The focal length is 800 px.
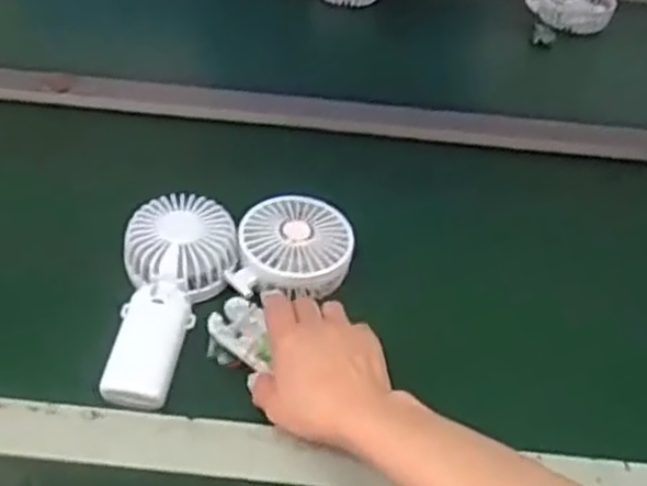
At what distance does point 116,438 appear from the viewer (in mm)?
485

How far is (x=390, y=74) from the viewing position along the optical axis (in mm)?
1095

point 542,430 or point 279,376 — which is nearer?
point 279,376

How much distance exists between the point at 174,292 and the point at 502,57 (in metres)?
0.647

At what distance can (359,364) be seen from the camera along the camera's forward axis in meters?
0.487

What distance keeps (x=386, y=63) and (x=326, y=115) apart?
280mm

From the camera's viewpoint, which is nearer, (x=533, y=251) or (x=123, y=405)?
(x=123, y=405)

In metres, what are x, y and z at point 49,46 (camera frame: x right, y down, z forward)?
(-0.369, -0.265, 1.057)

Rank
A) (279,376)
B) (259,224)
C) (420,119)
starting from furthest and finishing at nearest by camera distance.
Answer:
(420,119) > (259,224) > (279,376)

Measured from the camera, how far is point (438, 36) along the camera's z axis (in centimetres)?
106.3

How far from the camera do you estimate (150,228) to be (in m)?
0.594

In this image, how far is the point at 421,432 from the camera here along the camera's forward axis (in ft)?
1.375

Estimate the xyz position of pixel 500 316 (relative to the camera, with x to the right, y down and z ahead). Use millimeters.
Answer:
(176, 74, 811)

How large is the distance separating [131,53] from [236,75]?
147 millimetres

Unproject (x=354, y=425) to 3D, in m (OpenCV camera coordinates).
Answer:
(0.017, 0.101, 0.438)

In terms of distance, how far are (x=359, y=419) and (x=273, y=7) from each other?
74.6 centimetres

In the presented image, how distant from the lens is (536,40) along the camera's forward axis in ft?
3.372

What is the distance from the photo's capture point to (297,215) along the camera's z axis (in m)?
0.628

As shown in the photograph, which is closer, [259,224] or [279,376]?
[279,376]

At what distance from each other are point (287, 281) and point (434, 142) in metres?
0.310

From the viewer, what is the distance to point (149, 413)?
0.514m

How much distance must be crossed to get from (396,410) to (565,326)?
0.388m

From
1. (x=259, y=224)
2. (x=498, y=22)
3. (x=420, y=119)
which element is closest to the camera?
(x=259, y=224)
